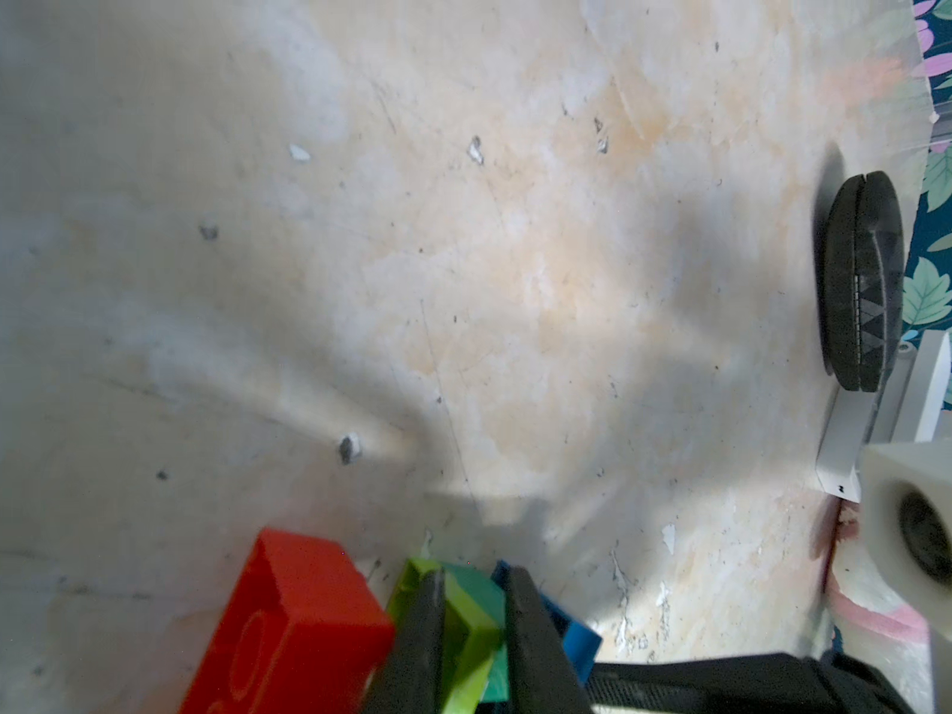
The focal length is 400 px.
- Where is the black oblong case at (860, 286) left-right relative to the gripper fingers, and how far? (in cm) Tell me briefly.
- Roughly 25.1 cm right for the black oblong case at (860, 286).
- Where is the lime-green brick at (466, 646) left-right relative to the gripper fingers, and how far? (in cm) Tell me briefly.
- Roughly 0.3 cm left for the lime-green brick at (466, 646).
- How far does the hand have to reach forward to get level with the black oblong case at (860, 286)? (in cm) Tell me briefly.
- About 19.6 cm, forward only.
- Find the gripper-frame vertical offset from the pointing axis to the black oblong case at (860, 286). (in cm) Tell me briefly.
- That's 0.9 cm up, gripper frame.
